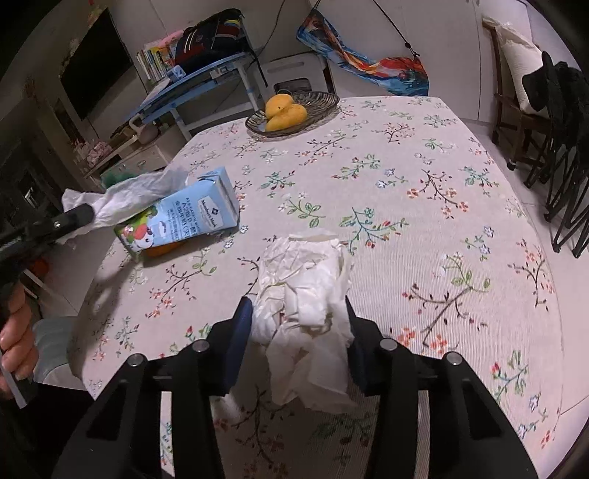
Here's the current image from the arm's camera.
- Which is nearer to the camera, would you say: the milk carton at (x=184, y=217) or the crumpled tissue wad at (x=306, y=291)?
- The closer one is the crumpled tissue wad.
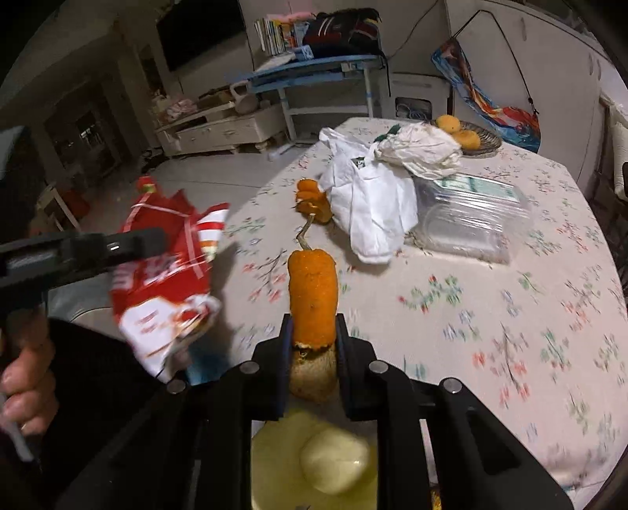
- Which is nearer to the camera, would you say: the wicker basket at (x=487, y=139) or the point at (x=168, y=163)?
- The closer one is the wicker basket at (x=487, y=139).
